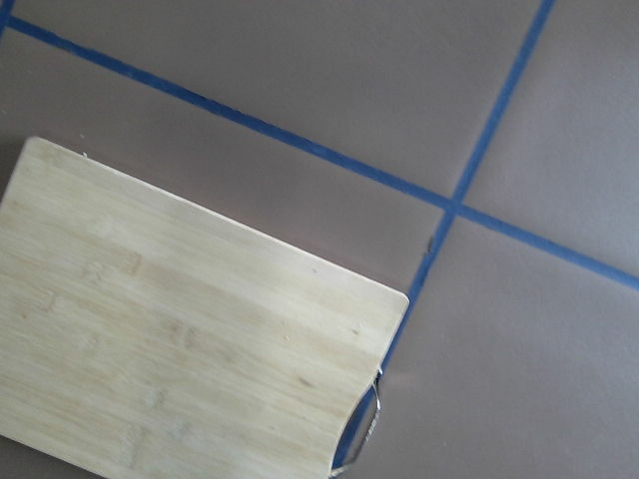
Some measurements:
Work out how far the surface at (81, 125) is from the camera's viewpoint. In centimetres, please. 39.1 centimetres
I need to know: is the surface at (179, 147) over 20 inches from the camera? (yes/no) No
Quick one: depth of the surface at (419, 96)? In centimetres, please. 39.0 centimetres
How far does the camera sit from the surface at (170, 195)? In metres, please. 0.384 metres
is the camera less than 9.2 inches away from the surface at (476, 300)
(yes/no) No
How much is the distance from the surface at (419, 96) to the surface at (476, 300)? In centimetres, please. 18.2 centimetres
